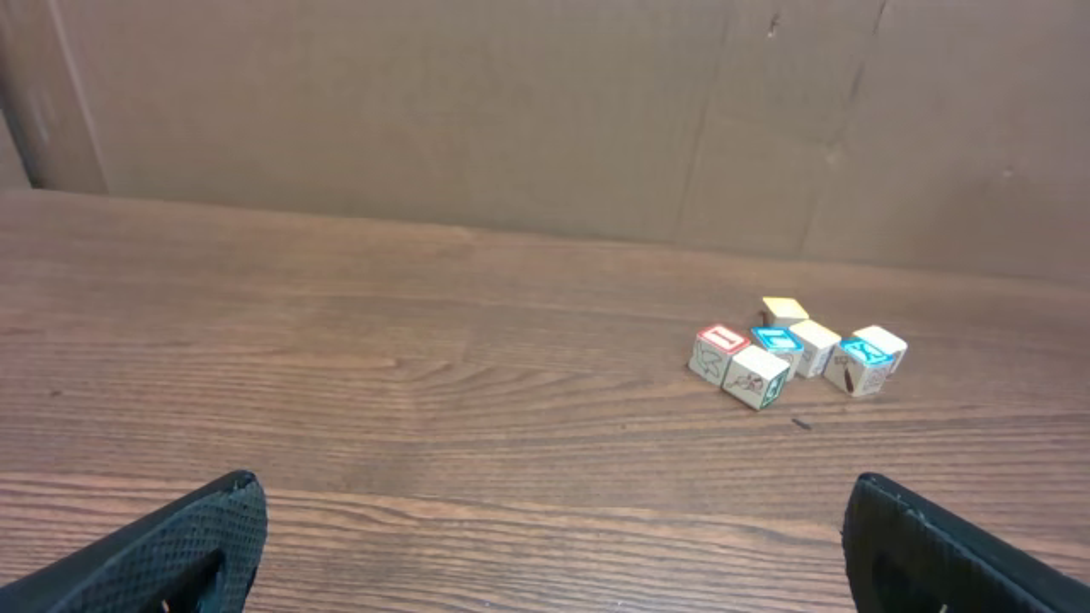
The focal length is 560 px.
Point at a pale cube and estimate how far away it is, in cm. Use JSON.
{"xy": [721, 341], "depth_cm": 40.6}
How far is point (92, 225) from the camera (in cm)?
53.8
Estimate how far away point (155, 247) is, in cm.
50.9
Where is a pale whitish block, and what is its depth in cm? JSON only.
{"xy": [755, 380], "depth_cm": 38.0}
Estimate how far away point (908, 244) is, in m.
0.63
